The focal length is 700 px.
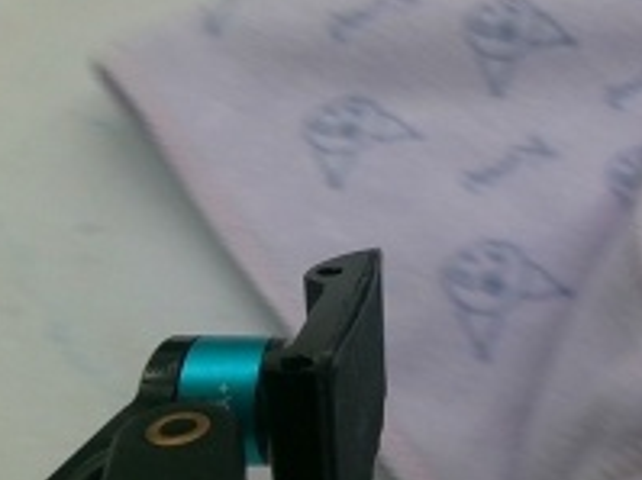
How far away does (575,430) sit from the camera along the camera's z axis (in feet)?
0.444

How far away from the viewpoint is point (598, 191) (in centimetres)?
17.6

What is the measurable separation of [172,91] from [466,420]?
4.72 inches

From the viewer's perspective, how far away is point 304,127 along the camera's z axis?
198 millimetres

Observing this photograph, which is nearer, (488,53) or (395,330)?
(395,330)

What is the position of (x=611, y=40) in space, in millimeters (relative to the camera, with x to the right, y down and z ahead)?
(87, -61, 202)

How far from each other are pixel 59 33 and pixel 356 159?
10.2cm

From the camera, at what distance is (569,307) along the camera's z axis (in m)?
0.163

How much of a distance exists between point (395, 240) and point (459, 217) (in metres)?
0.018

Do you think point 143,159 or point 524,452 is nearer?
point 524,452

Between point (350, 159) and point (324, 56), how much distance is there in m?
0.035

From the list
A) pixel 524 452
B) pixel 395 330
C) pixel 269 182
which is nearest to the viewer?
pixel 524 452

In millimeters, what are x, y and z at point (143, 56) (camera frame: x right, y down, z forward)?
(-48, -51, 210)

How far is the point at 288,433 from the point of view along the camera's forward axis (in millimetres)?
77

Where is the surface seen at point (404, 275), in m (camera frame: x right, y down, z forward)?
(0.021, 0.009, 0.173)

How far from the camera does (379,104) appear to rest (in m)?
0.201

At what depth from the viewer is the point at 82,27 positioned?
9.12 inches

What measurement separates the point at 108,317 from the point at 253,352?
0.331 feet

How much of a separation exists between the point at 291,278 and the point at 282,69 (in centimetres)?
6.6

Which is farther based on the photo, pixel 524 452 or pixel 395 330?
pixel 395 330

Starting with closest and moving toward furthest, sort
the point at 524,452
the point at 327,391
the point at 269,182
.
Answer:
the point at 327,391 < the point at 524,452 < the point at 269,182

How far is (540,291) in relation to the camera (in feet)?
0.543

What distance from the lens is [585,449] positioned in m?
0.131
